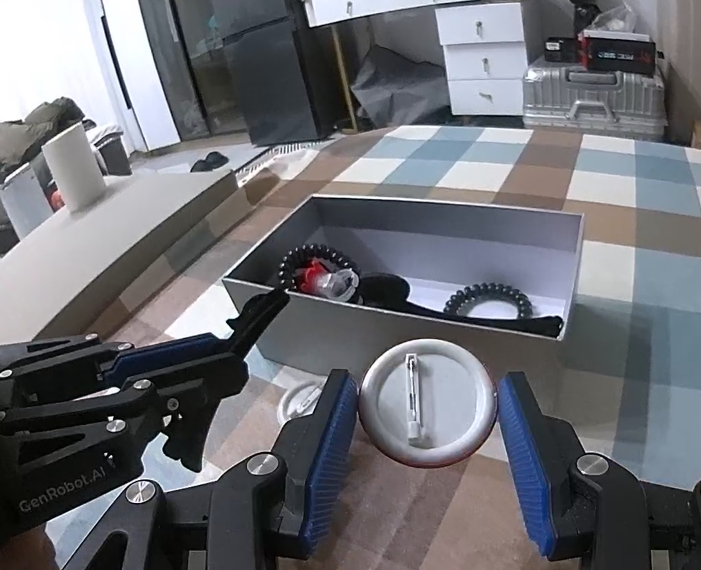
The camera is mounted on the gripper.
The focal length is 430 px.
please estimate depth for the round white pin badge at (428, 405)
Report lengths in cm. Tell me briefly.
Around 12.2cm.
depth of the open grey box at (349, 329)
Report lengths in cm. Answer in a sentence.
The camera is 20.4cm from the open grey box at (349, 329).
Which of the surface at (601, 104) and the surface at (615, 265) is at the greater distance from the camera? Tell me briefly.
Farther: the surface at (601, 104)
Find the real distance, not the image one, between the round white pin badge at (428, 405) and the surface at (601, 104). Report lengths in cm. Answer in a sentence.
It's about 135.8cm.
Can you tell how much farther the camera is from the surface at (298, 59) than from the surface at (212, 452)? Report lengths in cm. Answer in a sentence.
I'd say 159.6cm.
how far away is the open grey box at (349, 329) from the surface at (67, 276)
Report lengths in cm. Tell me briefly.
34.1cm
How far apart are the surface at (519, 18) and the surface at (212, 452) in real space, point to point? Report lengths in cm. Answer in a sentence.
That's roughly 162.9cm.
Taking the surface at (679, 348) as the closer one, how much farther is the surface at (519, 18)? Report lengths in cm. Answer in a sentence.
It's 106.0cm deeper.
